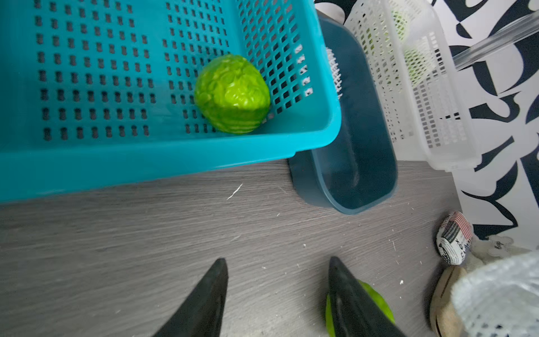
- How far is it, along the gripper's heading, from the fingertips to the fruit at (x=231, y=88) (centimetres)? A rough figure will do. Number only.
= 11
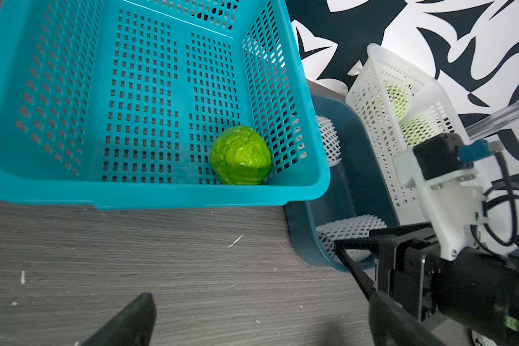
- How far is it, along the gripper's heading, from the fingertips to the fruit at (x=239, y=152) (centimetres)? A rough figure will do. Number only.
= 16
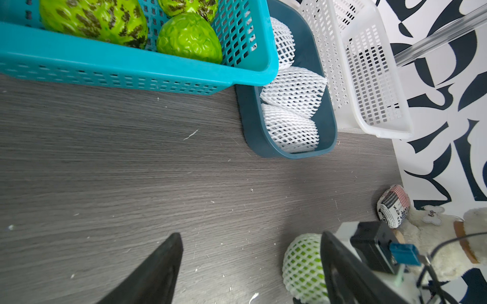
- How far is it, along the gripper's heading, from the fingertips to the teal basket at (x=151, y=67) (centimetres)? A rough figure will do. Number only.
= 6
